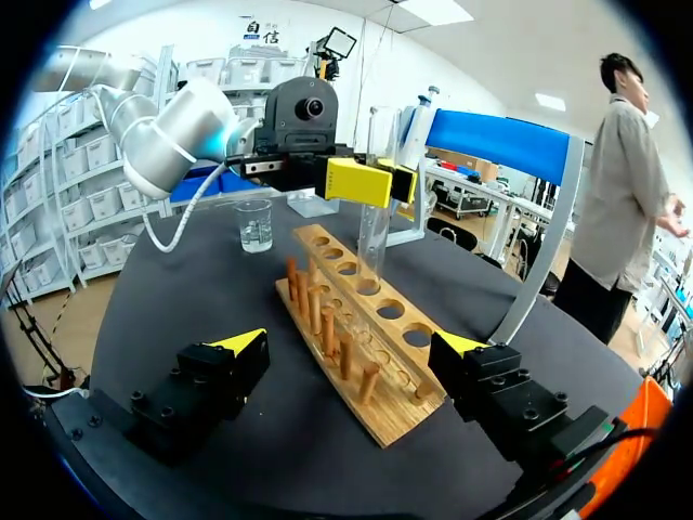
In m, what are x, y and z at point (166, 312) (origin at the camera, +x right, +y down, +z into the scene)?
(-0.253, 0.081, 0.229)

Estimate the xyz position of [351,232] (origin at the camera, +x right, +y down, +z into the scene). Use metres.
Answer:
(0.001, -0.044, 0.490)

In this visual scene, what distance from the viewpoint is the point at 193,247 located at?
38.0cm

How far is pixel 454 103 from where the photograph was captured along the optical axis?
2.995 metres

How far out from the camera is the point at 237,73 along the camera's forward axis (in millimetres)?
1140

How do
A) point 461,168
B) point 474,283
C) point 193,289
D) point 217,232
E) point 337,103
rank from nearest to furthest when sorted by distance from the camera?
point 337,103, point 193,289, point 474,283, point 217,232, point 461,168

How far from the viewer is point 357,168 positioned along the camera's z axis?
126 millimetres

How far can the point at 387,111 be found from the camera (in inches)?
4.79

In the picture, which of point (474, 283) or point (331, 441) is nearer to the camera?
point (331, 441)

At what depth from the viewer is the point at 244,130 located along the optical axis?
0.722ft

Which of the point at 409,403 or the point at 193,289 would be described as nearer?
the point at 409,403

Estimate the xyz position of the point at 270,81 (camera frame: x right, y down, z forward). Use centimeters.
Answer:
(-61.9, -130.9, 130.6)

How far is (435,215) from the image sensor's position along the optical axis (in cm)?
311.9

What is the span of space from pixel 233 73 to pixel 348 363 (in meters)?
1.927

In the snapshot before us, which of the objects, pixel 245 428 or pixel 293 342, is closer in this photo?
pixel 245 428

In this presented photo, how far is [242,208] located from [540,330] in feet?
1.755

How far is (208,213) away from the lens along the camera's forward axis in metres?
0.541

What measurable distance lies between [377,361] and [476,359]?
0.153 meters

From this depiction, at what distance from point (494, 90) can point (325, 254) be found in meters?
5.328

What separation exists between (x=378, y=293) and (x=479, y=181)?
6.342 feet

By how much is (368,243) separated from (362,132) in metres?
2.740

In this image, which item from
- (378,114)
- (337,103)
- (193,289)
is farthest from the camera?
(193,289)

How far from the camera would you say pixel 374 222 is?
6.18 inches
